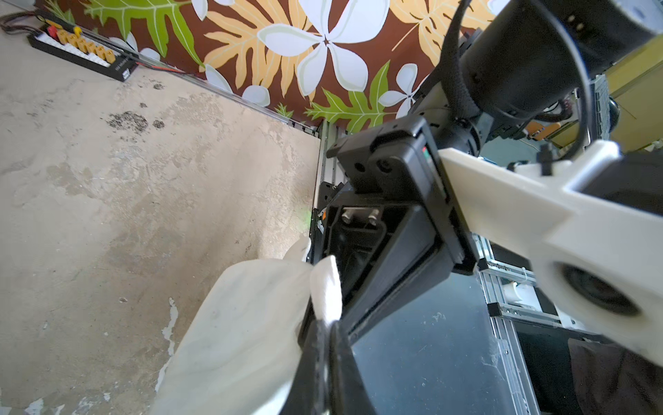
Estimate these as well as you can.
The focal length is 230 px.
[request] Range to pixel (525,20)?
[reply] The camera is 113 millimeters from pixel (525,20).
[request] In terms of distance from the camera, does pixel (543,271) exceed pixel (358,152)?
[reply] No
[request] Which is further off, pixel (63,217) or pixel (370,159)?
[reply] It would be pixel (63,217).
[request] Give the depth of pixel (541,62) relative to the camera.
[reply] 114 millimeters.
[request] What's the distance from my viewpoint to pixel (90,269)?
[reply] It's roughly 312 millimeters from the lens.
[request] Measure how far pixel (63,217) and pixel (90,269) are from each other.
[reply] 83 millimeters
